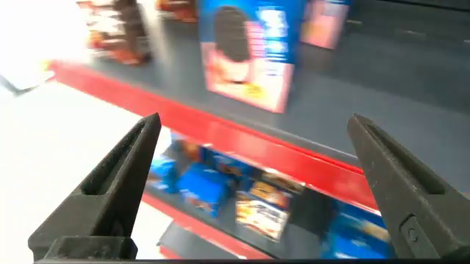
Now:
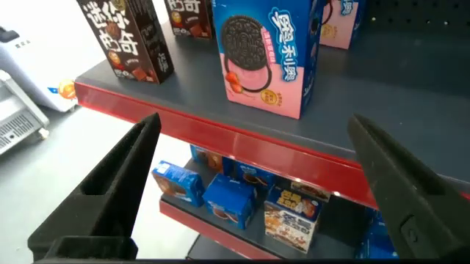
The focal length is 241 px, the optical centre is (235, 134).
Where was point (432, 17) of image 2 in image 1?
[405, 26]
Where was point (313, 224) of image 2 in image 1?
[284, 213]
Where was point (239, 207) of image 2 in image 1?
[212, 196]
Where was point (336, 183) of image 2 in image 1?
[310, 176]
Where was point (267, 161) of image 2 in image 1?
[247, 153]
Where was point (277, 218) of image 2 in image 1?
[249, 207]
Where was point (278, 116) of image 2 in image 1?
[260, 109]
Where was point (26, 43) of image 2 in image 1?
out of view
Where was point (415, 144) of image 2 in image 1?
hidden
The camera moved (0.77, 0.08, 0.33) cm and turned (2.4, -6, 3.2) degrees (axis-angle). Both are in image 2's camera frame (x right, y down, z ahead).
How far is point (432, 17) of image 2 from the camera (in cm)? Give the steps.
In image 1: (405, 26)
Lens distortion: small
Without the rotation = (405, 26) rotated by (-2.4, 6, -3.2) degrees = (435, 19)
Disparity in x = 435 - 432 = 3 px, too small to triangulate
Estimated depth ≈ 35.5 cm
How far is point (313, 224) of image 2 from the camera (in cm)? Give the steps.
In image 1: (284, 213)
Lens distortion: small
Without the rotation = (284, 213) rotated by (-2.4, 6, -3.2) degrees = (317, 223)
Disparity in x = 317 - 313 = 4 px, too small to triangulate
Estimated depth ≈ 43.9 cm
